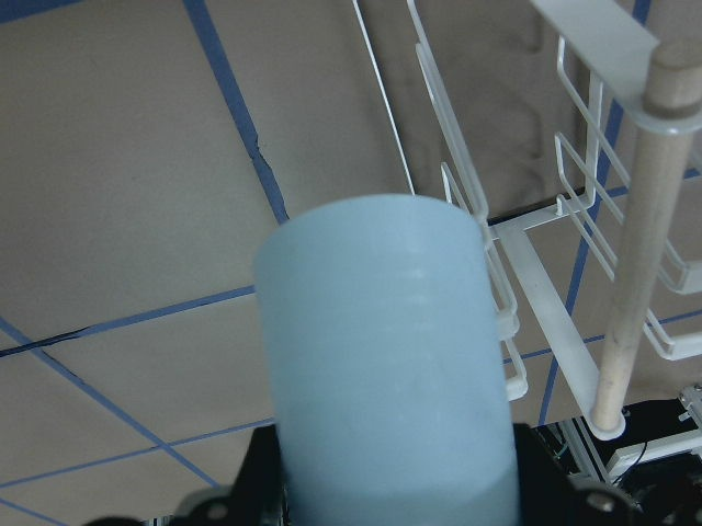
Query: Find the depth of pixel (344, 302).
Result: 0.123m
Query: Find the depth of pixel (36, 107).
Result: 0.276m
Query: Find the depth of pixel (442, 18).
Result: 0.275m
Query: Find the depth of pixel (606, 35).
Result: 0.149m
Query: Find the depth of pixel (197, 29).
Result: 0.260m
